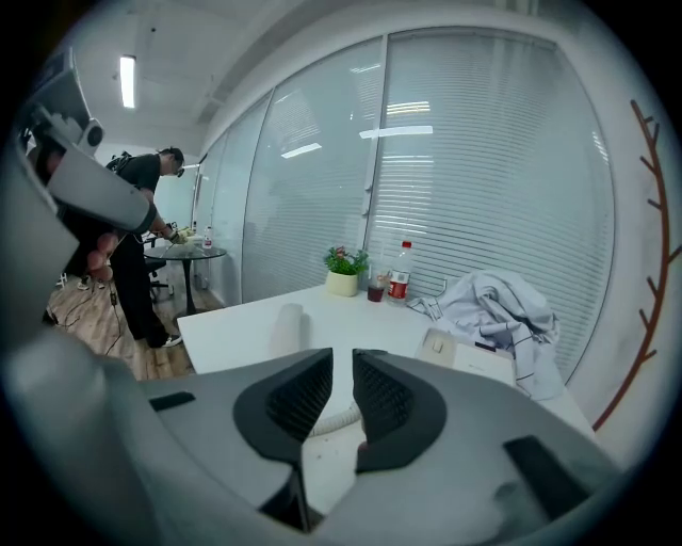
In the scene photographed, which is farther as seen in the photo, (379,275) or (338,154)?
(338,154)

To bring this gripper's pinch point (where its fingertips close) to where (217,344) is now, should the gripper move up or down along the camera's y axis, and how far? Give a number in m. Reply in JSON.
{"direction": "down", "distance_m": 0.081}

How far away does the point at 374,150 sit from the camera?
0.593 meters

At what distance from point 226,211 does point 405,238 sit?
5.934 feet

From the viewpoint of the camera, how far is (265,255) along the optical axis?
1082mm

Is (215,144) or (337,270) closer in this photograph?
(337,270)

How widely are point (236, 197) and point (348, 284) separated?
1500 mm

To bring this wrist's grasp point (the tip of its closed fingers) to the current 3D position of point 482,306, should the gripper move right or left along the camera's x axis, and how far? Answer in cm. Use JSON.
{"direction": "right", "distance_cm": 38.1}

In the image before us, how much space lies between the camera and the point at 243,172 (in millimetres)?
1245

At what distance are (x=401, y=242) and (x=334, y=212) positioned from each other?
0.350 metres

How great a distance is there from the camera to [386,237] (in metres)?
0.630

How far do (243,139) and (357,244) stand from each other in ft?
5.984

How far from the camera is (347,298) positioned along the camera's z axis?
1.858 ft

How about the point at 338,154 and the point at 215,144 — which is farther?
the point at 215,144

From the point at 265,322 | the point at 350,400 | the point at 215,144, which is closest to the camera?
the point at 350,400

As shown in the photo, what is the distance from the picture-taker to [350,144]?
0.663 metres

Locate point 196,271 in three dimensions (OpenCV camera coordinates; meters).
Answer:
(-2.795, 0.026, 2.486)

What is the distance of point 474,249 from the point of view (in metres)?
0.461

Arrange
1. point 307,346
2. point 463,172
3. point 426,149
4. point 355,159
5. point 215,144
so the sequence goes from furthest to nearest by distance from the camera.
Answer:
point 215,144
point 355,159
point 426,149
point 463,172
point 307,346

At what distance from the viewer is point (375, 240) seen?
65.4 cm

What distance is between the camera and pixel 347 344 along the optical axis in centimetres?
30.4

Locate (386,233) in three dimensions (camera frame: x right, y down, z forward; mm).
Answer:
(184, -151, 628)

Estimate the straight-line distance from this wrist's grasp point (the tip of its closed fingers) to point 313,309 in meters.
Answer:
0.344

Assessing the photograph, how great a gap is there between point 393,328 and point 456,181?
1.830 feet

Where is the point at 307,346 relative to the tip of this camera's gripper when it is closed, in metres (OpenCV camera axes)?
(-0.056, 0.091, 0.176)

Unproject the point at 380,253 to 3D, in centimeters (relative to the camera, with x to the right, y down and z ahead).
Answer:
(16.5, -6.9, 64.7)

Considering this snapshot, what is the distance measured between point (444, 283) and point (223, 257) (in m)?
2.019
